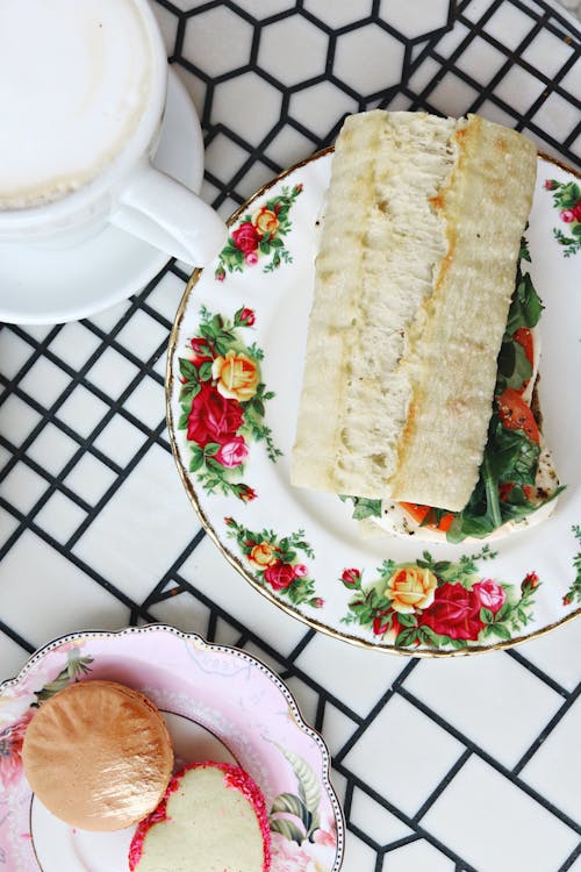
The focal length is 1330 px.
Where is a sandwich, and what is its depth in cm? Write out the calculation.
Pixel: (424, 330)
Opposite edges: (424, 114), (431, 529)
Apparent size = √((431 − 424)² + (529 − 114)²) = 415 px
True size ≈ 15.6 cm
Depth = focal length × true size ÷ apparent size = 1330 × 15.6 ÷ 415 = 50.0 cm
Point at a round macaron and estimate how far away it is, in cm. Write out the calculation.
Pixel: (98, 756)
Opposite edges: (47, 700), (150, 810)
Apparent size = √((150 − 47)² + (810 − 700)²) = 151 px
True size ≈ 6.2 cm
Depth = focal length × true size ÷ apparent size = 1330 × 6.2 ÷ 151 = 54.6 cm
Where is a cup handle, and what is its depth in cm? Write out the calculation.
Pixel: (169, 216)
Opposite edges: (123, 186), (220, 249)
Apparent size = √((220 − 123)² + (249 − 186)²) = 116 px
True size ≈ 3.8 cm
Depth = focal length × true size ÷ apparent size = 1330 × 3.8 ÷ 116 = 43.6 cm
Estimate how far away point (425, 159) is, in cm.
49.5
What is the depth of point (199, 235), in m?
0.43
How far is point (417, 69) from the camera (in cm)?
57.9
